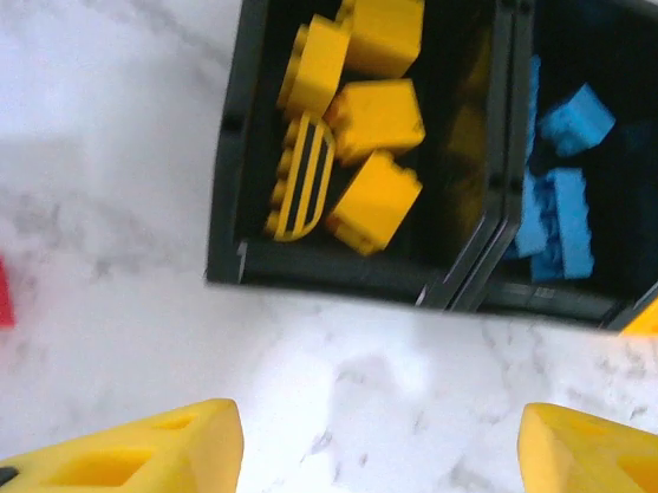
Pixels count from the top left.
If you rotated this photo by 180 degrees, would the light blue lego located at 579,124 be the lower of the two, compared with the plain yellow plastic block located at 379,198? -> yes
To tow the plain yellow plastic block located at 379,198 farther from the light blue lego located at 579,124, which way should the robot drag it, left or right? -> left
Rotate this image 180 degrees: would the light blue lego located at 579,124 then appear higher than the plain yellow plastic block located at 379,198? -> no
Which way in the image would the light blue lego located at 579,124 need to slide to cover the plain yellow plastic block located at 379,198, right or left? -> left
